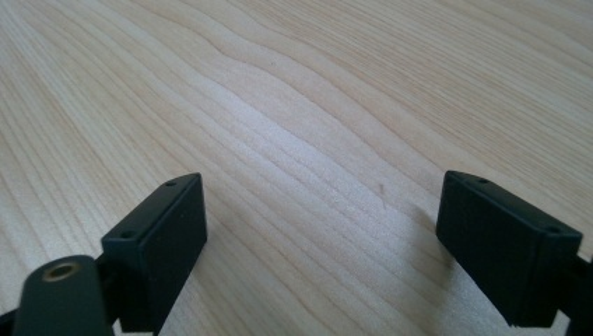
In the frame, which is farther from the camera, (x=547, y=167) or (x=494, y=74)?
(x=494, y=74)

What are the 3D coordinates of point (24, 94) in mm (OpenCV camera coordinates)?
(-118, -32, 131)

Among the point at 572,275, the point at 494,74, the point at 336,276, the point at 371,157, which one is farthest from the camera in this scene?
the point at 494,74

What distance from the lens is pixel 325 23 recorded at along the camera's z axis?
0.510 feet

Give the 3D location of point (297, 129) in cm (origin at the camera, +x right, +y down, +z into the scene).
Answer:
(0.0, -1.5, 12.3)

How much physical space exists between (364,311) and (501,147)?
0.084 metres

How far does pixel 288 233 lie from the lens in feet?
0.335

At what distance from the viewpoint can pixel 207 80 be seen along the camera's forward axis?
0.136m

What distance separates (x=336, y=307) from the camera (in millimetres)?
91

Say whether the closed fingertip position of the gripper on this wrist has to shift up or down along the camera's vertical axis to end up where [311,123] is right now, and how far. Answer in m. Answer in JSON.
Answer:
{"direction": "up", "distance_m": 0.024}

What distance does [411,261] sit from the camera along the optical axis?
98 millimetres

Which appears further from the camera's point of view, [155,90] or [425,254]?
[155,90]

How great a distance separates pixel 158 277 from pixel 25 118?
0.112m

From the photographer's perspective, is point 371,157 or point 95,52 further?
point 95,52

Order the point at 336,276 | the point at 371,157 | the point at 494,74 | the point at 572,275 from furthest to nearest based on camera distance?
the point at 494,74 → the point at 371,157 → the point at 336,276 → the point at 572,275

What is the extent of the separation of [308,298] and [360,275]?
0.018 metres

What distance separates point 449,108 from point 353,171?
0.053 m

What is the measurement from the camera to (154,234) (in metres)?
0.061

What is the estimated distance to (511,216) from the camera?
0.206 feet

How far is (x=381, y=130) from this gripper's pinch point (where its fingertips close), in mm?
35

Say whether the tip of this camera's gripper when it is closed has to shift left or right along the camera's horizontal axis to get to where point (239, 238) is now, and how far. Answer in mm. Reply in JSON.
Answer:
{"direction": "left", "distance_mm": 27}

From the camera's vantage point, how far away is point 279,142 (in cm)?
12.0

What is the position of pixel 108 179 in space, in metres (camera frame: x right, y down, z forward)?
(-0.069, 0.005, 0.111)

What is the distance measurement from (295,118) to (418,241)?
66 mm

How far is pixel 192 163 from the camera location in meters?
0.115

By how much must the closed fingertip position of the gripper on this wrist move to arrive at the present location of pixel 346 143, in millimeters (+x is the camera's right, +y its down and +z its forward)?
(11, -16, 7)

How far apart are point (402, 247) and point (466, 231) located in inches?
1.06
